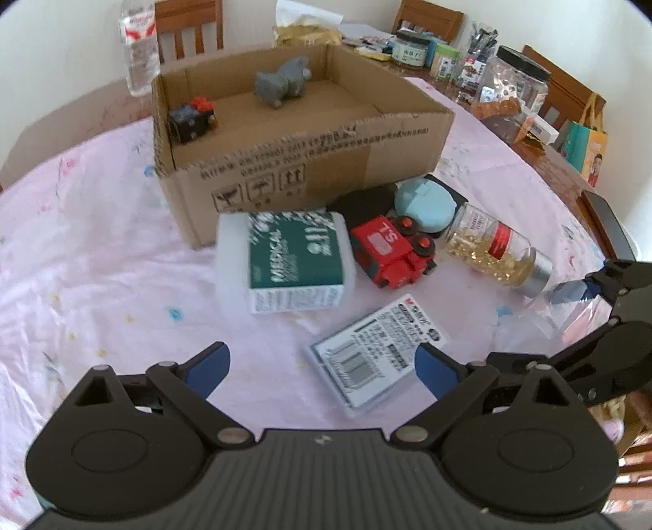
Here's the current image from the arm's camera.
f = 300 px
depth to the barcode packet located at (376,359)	17.8 cm
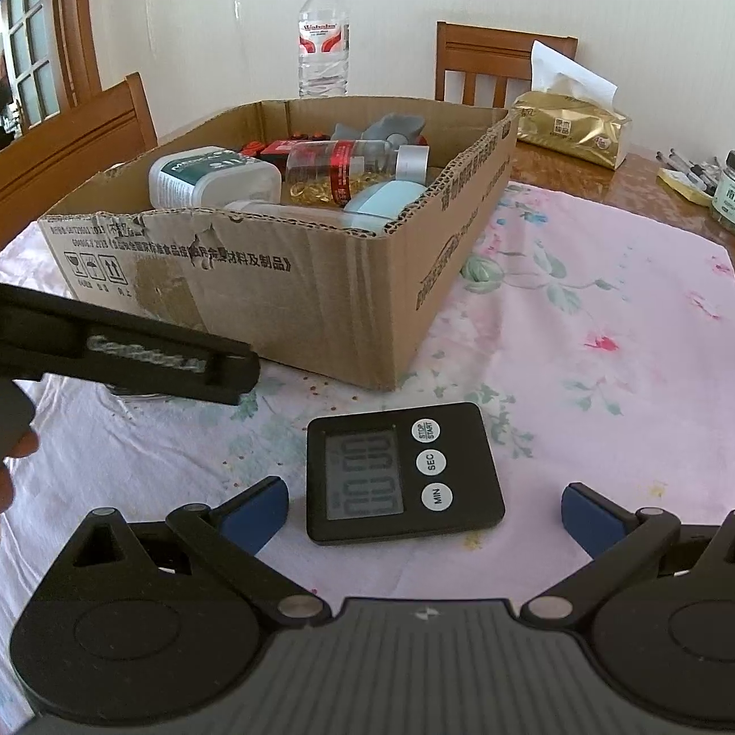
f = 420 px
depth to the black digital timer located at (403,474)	14.9 cm
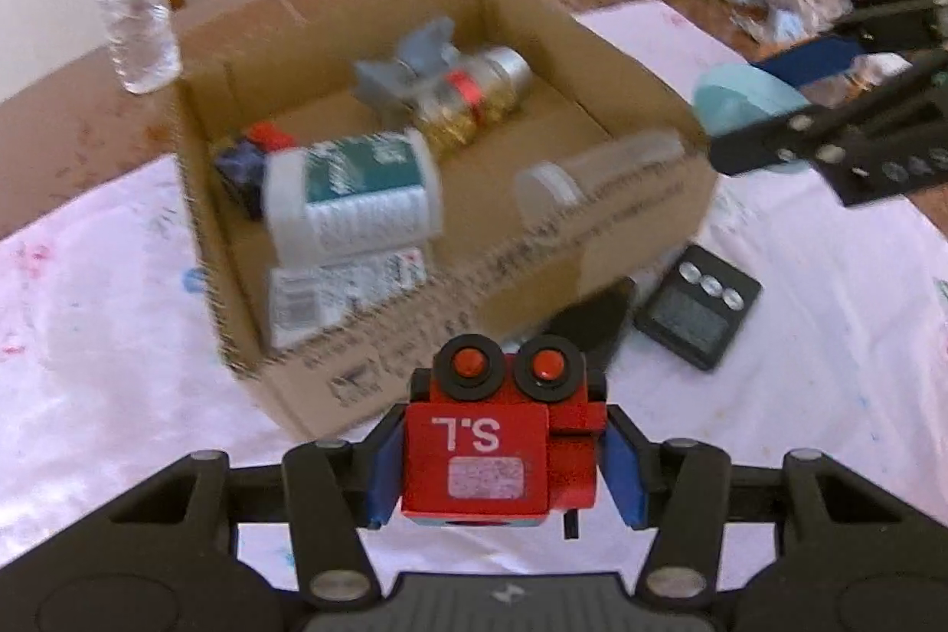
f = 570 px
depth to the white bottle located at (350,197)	24.9 cm
